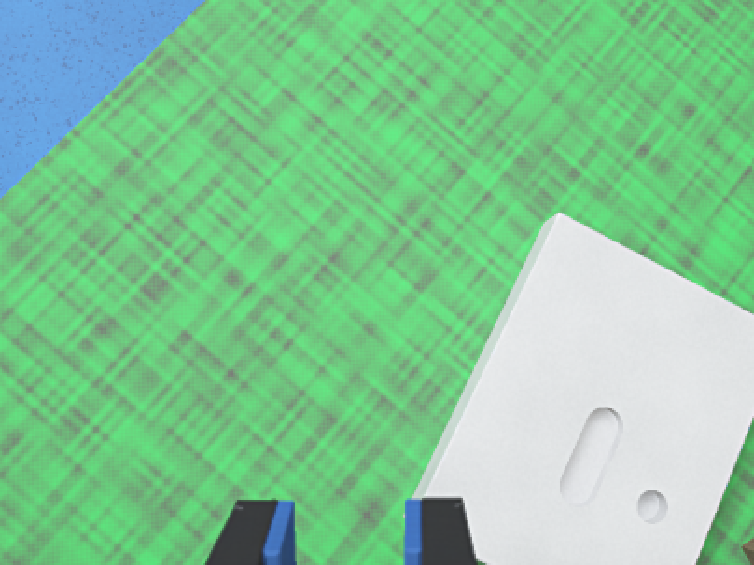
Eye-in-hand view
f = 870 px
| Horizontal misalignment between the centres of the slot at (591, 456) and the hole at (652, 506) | 1.9cm |
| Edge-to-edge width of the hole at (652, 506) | 0.8cm |
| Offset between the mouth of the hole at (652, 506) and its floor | 0.5cm |
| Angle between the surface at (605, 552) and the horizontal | 0° |
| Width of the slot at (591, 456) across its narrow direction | 1.0cm |
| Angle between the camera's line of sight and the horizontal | 82° |
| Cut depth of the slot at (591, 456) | 0.4cm |
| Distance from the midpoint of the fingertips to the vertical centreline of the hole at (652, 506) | 7.5cm |
